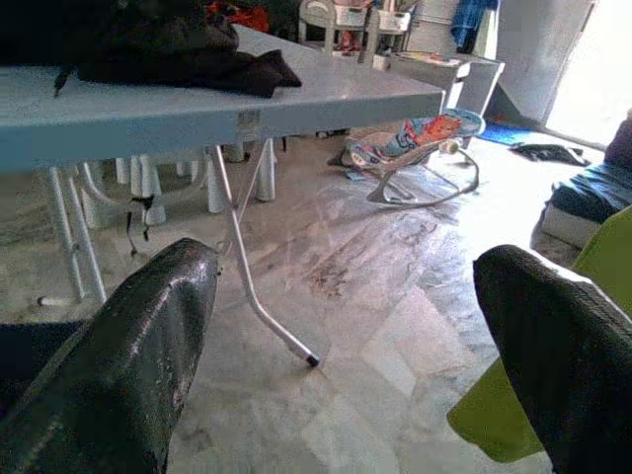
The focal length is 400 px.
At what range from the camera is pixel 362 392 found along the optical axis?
3.193 ft

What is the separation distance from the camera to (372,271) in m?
1.379

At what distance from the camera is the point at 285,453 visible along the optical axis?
84.1cm

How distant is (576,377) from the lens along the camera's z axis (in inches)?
2.59

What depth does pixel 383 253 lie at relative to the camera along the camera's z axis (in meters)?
1.473

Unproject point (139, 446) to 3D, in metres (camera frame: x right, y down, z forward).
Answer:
(-0.027, 0.033, 0.061)

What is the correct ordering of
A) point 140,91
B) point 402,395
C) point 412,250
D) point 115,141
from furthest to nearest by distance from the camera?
1. point 412,250
2. point 402,395
3. point 140,91
4. point 115,141

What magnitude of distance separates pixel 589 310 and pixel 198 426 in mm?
948

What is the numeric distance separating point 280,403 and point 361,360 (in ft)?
0.795

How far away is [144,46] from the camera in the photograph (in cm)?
42.9

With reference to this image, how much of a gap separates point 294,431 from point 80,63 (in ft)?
2.589

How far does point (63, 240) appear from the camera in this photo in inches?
32.04

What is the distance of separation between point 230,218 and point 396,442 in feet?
2.077

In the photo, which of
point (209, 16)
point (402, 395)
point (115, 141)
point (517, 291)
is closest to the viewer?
point (517, 291)

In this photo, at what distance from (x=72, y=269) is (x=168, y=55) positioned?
0.626 m

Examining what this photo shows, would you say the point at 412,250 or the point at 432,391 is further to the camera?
the point at 412,250

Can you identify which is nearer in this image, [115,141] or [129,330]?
[129,330]

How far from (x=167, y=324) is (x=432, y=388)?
3.507 ft

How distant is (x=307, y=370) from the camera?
1.008m

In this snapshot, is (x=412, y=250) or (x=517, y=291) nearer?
(x=517, y=291)

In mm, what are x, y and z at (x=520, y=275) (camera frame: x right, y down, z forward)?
(41, 8, 81)

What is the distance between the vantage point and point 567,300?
6.9cm

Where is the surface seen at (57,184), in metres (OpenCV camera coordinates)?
(-0.489, -0.093, 0.757)
